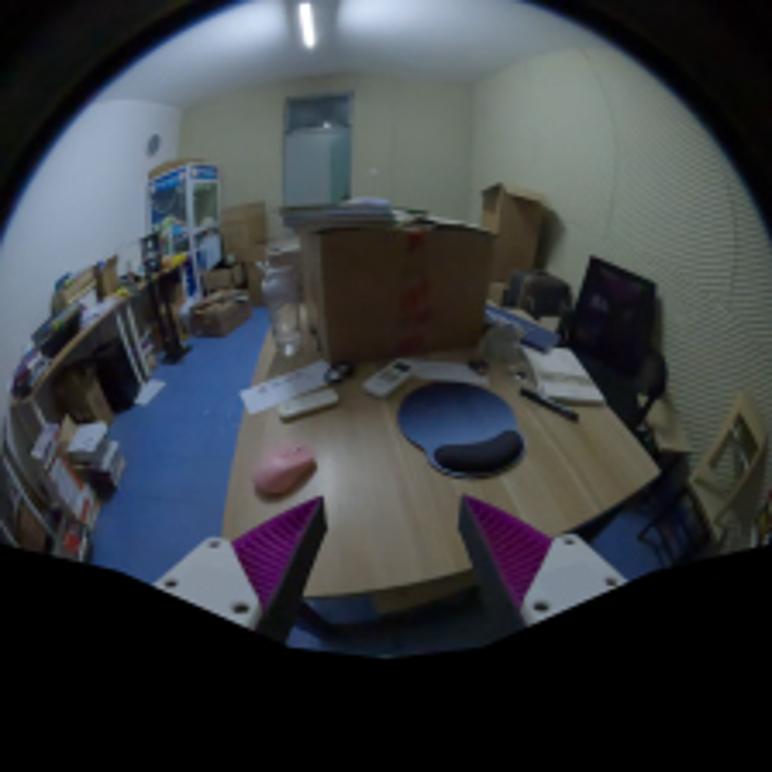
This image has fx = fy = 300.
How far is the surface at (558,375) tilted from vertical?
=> 90 degrees
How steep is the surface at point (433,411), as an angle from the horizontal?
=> 1 degree
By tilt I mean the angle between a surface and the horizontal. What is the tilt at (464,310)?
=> 89 degrees
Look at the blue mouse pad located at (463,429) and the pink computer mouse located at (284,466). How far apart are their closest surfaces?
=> 6.4 in
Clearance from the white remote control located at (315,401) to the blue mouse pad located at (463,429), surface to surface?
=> 4.8 in
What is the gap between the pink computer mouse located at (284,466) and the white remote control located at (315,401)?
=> 3.7 in
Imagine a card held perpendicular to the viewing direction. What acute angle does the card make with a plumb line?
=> 35 degrees
